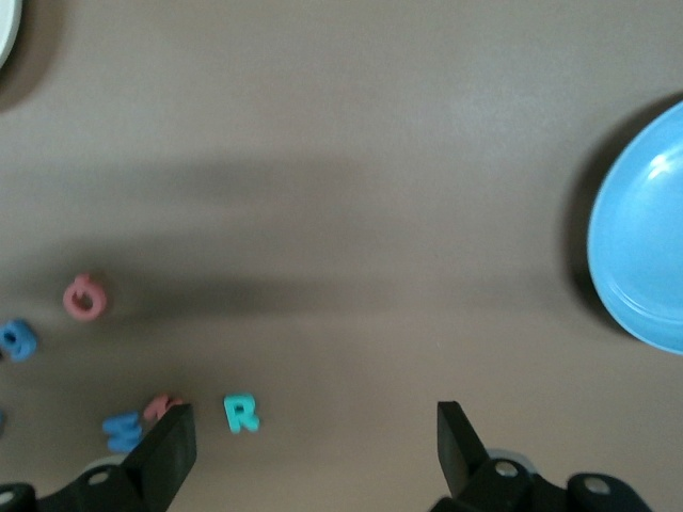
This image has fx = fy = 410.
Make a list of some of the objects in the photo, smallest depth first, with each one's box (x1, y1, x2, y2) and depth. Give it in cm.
1. blue plate: [588, 102, 683, 354], 31.2 cm
2. blue plastic letter: [0, 319, 37, 362], 35.6 cm
3. blue plastic letter: [224, 394, 259, 434], 36.7 cm
4. blue plastic letter: [102, 412, 142, 452], 37.4 cm

